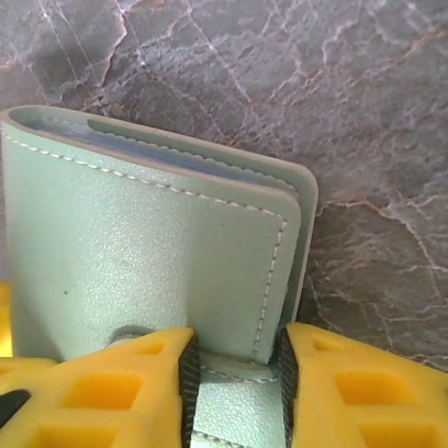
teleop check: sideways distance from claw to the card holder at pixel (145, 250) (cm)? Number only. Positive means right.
-1.9
